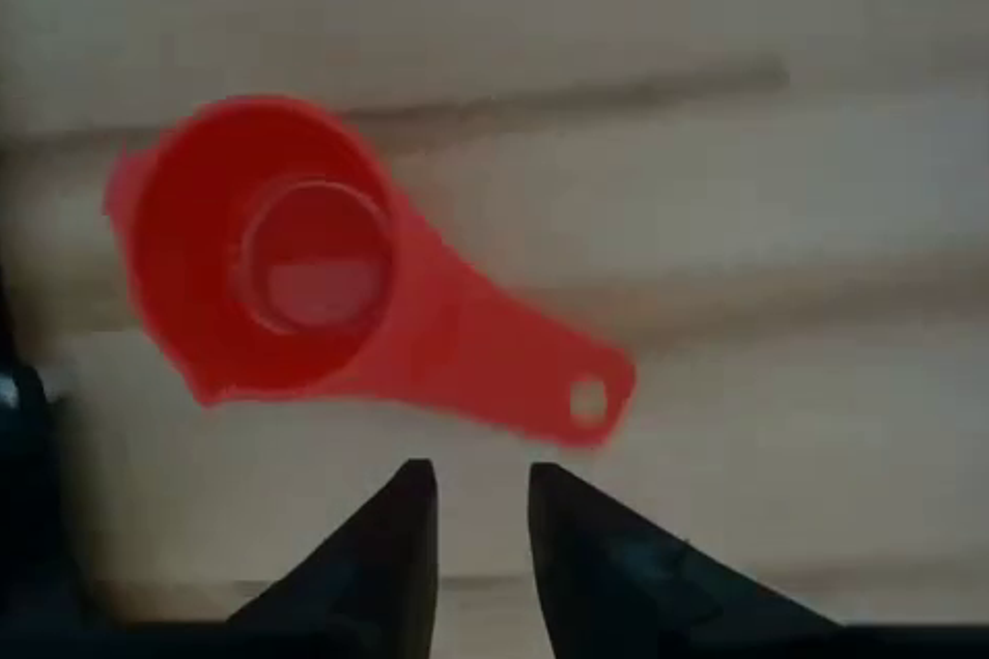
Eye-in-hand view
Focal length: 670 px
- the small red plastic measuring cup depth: 21cm
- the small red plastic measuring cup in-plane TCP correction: Left: 5cm, up: 1cm
